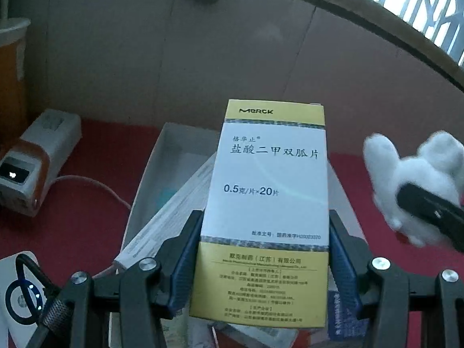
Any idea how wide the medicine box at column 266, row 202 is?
about 5.5 cm
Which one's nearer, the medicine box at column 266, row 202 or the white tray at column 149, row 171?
the medicine box
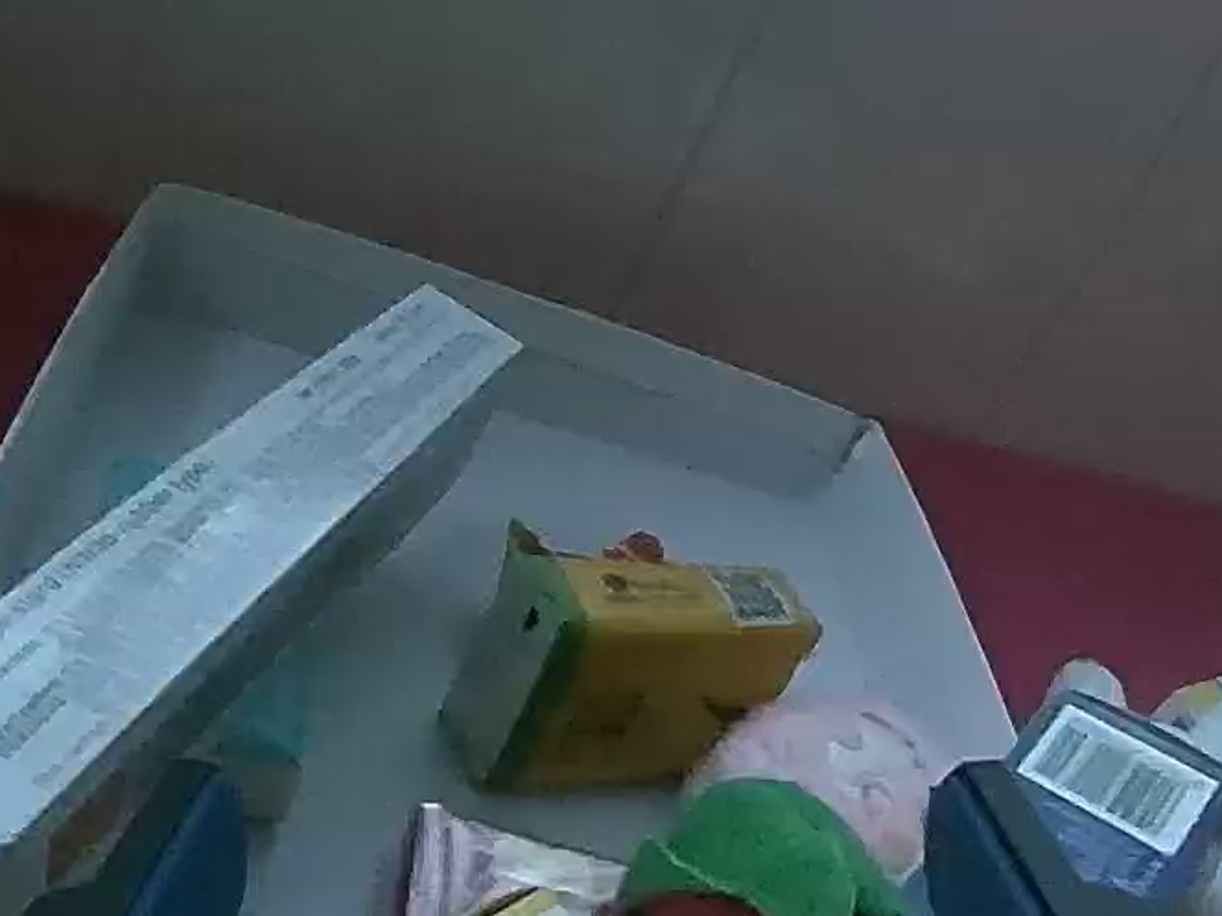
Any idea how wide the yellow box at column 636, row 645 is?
about 7.2 cm
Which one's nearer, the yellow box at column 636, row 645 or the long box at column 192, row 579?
the long box
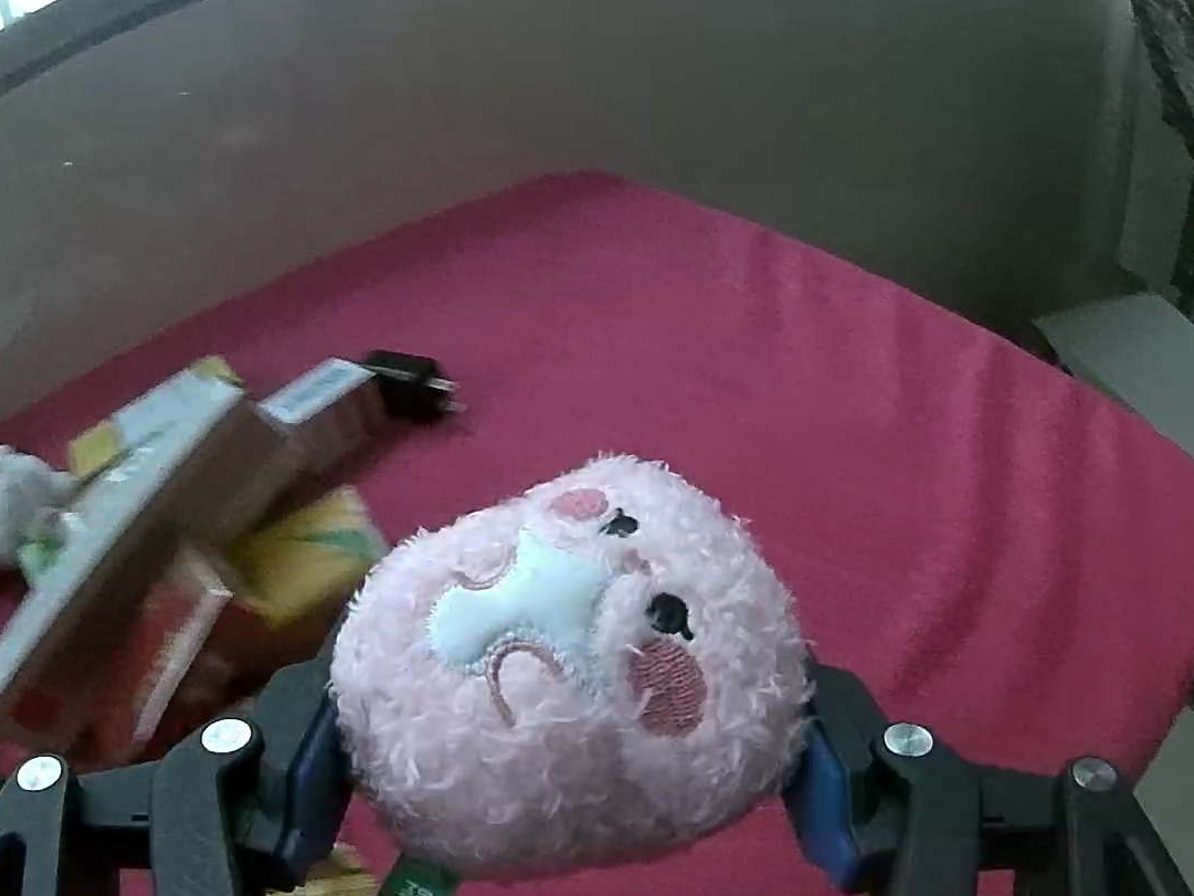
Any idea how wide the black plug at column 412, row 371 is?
about 3.7 cm
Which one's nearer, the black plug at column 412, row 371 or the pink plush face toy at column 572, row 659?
the pink plush face toy
